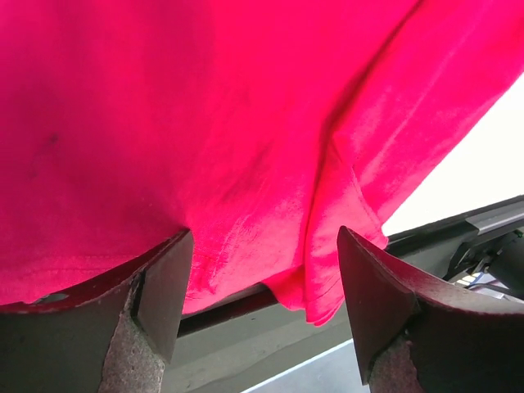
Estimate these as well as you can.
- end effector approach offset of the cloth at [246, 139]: 2.3 centimeters
